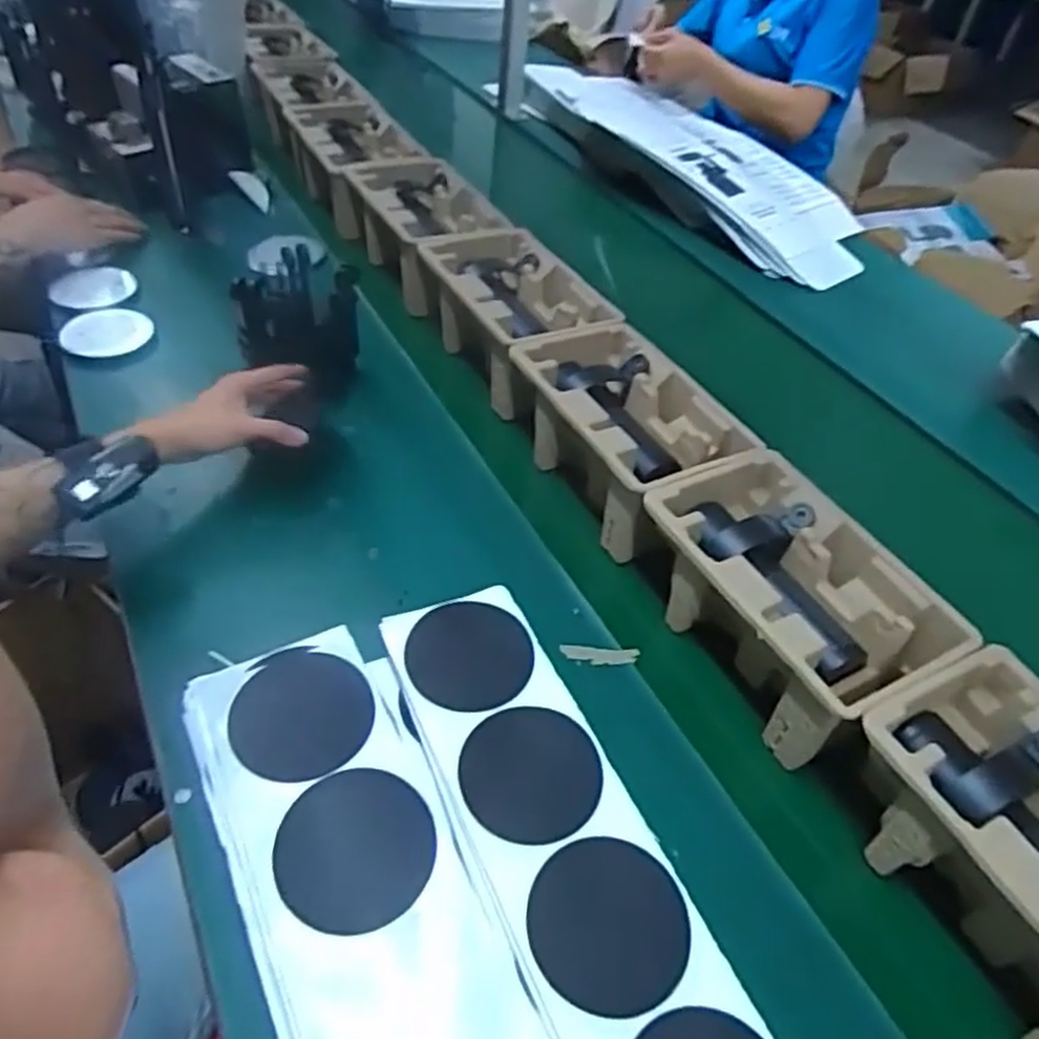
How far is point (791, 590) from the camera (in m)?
0.545
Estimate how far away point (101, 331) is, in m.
0.852
